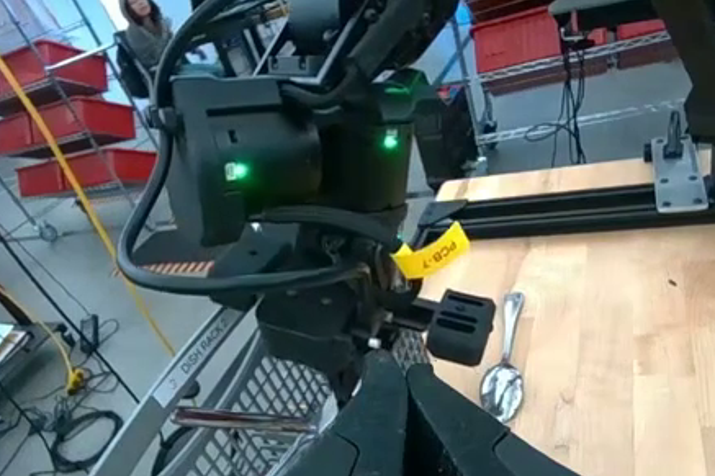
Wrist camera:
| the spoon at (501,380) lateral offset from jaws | Right 120 millimetres. |
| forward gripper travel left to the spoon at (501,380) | 347 millimetres. |
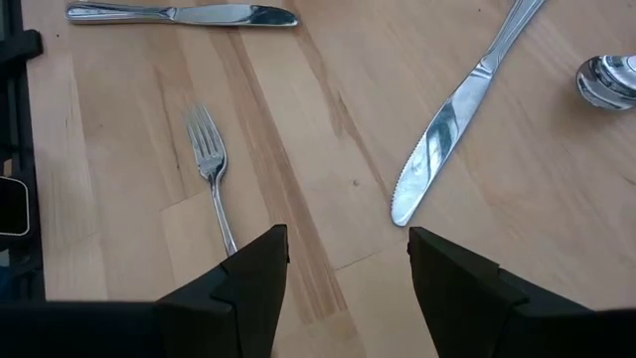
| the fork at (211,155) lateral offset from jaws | Left 83 millimetres. |
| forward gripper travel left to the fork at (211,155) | 109 millimetres. |
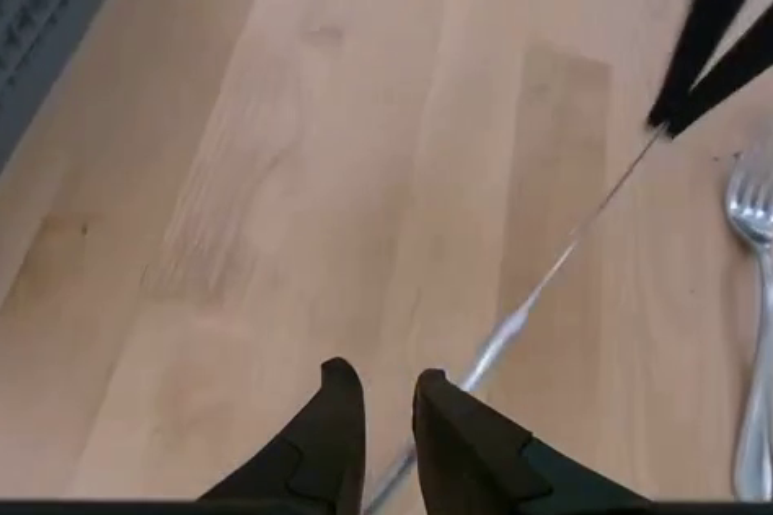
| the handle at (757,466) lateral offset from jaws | Right 158 millimetres. |
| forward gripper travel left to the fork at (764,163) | 182 millimetres. |
